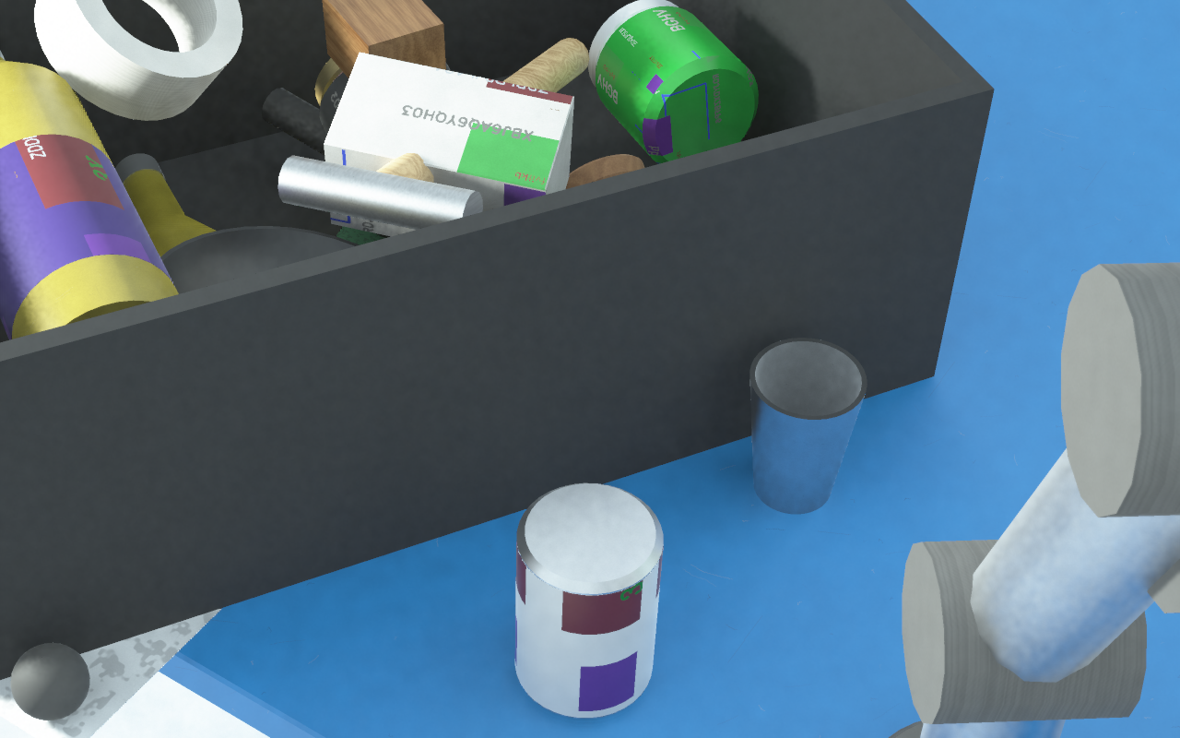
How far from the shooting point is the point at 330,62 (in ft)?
4.191

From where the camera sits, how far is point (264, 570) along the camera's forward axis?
43.99 inches

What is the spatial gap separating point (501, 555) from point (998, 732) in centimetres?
33.9

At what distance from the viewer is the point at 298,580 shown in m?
1.135

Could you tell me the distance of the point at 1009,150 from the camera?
4.729 feet

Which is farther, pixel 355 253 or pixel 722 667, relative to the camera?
pixel 722 667

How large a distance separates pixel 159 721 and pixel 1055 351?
3.729 ft

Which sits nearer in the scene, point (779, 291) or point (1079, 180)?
point (779, 291)

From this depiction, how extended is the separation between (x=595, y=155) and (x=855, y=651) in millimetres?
449

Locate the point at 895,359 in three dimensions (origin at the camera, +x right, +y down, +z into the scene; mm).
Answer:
(186, -6, 1244)

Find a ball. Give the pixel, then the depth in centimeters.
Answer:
[50,682], 103.9 centimeters

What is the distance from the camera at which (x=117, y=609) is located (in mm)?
1086

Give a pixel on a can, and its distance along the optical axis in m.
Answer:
[586,599], 1.005 m

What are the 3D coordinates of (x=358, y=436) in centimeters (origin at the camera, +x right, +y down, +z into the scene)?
(-12.3, 3.6, 108.0)

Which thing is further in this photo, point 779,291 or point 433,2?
point 433,2

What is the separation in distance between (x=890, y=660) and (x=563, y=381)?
9.22 inches

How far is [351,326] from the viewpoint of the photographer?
1.025 meters

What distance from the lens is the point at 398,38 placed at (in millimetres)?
1197

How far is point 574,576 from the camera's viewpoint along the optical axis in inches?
39.55
